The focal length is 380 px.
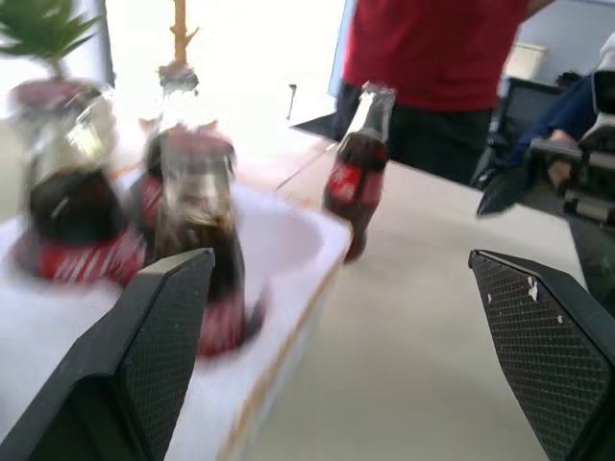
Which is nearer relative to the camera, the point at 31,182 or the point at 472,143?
the point at 31,182

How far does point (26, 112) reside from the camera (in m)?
0.180

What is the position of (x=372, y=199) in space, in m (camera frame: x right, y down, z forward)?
(0.064, -0.032, 0.372)

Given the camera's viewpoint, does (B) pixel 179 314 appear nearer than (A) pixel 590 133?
Yes

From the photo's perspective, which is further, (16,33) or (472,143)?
(472,143)

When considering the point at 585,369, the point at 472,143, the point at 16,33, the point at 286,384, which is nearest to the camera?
the point at 585,369

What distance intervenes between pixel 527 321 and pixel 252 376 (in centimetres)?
12.8

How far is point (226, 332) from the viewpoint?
0.601 feet

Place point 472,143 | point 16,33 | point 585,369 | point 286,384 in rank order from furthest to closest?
point 472,143, point 16,33, point 286,384, point 585,369

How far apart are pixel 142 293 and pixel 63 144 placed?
15.2 centimetres

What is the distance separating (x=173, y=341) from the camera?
0.075 m

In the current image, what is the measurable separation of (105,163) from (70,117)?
29 millimetres

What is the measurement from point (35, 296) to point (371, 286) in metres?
0.280

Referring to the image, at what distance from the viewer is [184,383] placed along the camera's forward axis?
0.263 ft

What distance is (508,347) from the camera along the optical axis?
84 millimetres

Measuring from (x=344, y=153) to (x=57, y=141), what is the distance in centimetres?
25.1

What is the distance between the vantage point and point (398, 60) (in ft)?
2.738

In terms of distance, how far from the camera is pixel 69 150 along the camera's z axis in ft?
0.604

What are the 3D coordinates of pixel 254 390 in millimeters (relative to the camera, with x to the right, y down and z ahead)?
(-24, 71, 167)

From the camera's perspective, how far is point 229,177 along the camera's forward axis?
0.174 meters

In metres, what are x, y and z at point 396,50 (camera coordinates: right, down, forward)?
(0.196, -0.402, 0.830)

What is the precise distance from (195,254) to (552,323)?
79 millimetres

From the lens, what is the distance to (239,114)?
76.2 centimetres
